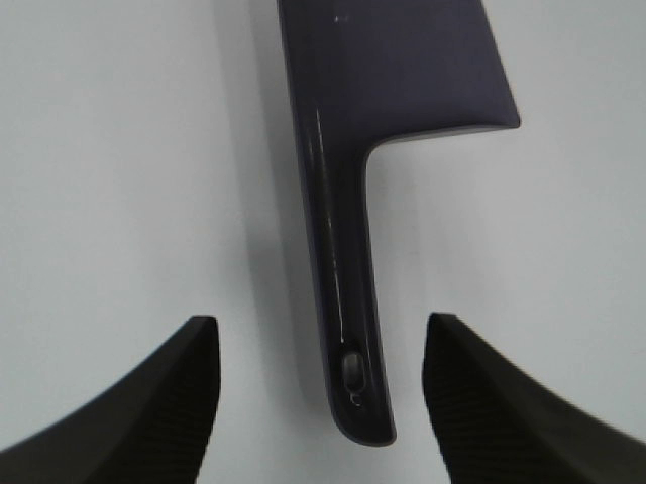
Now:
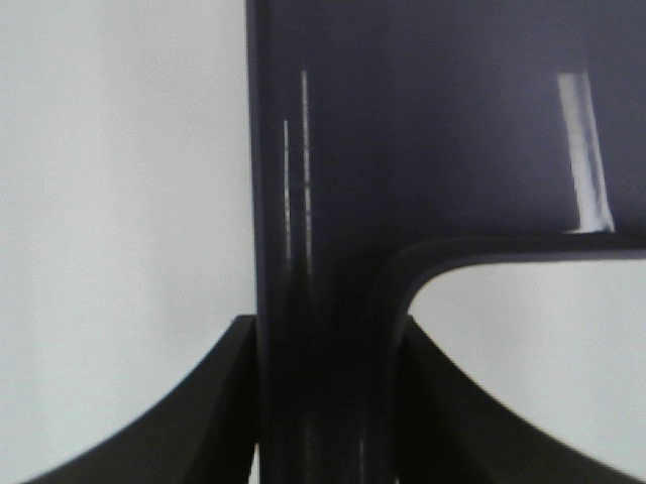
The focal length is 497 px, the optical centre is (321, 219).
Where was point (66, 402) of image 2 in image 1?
[104, 269]
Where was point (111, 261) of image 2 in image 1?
[126, 138]
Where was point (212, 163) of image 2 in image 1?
[205, 38]
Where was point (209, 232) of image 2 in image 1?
[211, 103]
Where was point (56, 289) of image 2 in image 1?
[79, 169]
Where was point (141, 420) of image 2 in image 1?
on the gripper
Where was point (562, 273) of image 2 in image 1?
[532, 105]
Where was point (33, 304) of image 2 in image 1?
[61, 184]
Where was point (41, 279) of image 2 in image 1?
[64, 161]
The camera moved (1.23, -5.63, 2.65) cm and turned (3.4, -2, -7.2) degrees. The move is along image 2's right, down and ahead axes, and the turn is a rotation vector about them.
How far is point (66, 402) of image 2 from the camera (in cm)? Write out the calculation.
In image 1: (104, 269)
Lens distortion: small
With the camera's turn undone = (104, 269) rotated by (-3.4, 2, 7.2) degrees = (117, 272)
Parallax in y = 272 - 402 = -130 px
Pixels from centre = 272 - 219 = 53 px
Depth = (focal length * move down - pixels from centre * move ahead) / parallax = (497 * (-5.63) - 53 * 2.65) / (-130) = (-2798.11 - 140.45) / (-130) = -2938.56 / (-130) = 22.6 cm
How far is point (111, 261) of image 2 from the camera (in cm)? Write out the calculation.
In image 1: (126, 138)
Lens distortion: small
With the camera's turn undone = (126, 138) rotated by (-3.4, 2, 7.2) degrees = (157, 147)
Parallax in y = 147 - 261 = -114 px
Pixels from centre = 147 - 219 = -72 px
Depth = (focal length * move down - pixels from centre * move ahead) / parallax = (497 * (-5.63) - (-72) * 2.65) / (-114) = (-2798.11 - (-190.8)) / (-114) = -2607.31 / (-114) = 22.9 cm
